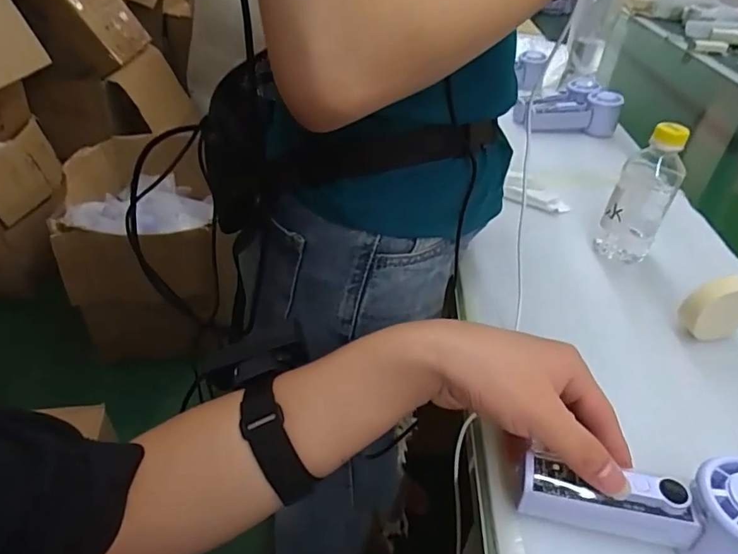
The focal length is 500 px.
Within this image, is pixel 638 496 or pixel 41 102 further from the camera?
pixel 41 102

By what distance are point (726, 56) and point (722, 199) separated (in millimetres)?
464

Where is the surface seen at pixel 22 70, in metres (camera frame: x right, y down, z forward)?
(-0.955, -0.569, 1.424)

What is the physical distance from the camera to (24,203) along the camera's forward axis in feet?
4.925

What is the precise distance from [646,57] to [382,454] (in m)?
1.527

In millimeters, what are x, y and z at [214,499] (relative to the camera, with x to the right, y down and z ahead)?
(-97, 141, 319)

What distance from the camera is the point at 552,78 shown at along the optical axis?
39.21 inches

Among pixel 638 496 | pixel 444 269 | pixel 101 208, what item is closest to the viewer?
pixel 638 496

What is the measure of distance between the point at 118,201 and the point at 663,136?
4.771 ft

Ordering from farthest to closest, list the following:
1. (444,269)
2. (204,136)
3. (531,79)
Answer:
(531,79), (204,136), (444,269)

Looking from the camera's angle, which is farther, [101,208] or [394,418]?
[101,208]

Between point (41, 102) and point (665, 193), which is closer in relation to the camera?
point (665, 193)

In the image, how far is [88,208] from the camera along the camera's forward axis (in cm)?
137.7

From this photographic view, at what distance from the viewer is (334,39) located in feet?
0.819

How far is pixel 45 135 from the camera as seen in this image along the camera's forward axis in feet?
5.488

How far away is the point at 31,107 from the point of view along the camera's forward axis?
1.608m

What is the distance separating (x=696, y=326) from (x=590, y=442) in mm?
242

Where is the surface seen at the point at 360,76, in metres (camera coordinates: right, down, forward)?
(-0.004, -0.103, 0.259)

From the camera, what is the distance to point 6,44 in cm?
137.5

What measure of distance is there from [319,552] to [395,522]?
20.6 centimetres

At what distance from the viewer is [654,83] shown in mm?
1482

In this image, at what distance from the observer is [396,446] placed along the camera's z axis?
0.547 m

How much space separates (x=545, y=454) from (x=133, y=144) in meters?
1.528
